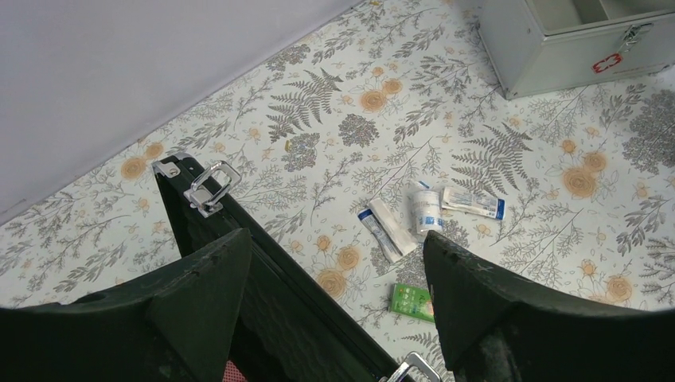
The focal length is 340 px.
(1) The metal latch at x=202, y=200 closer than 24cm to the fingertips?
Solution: yes
